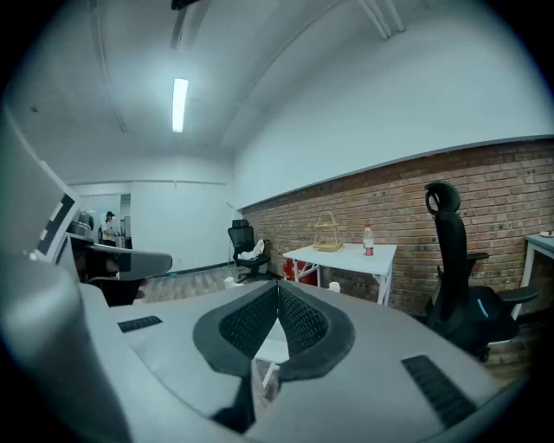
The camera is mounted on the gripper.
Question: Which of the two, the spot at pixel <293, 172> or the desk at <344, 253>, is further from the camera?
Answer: My answer is the spot at pixel <293, 172>.

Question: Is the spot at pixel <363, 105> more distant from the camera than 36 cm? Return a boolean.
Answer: True

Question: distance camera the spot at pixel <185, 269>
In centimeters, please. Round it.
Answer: That's 246 cm.

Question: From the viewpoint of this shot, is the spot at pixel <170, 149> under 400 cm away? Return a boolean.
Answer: True

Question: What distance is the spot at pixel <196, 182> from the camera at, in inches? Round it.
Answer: Maybe 110 in.

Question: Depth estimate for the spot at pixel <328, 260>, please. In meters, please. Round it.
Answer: I'd say 0.80 m.

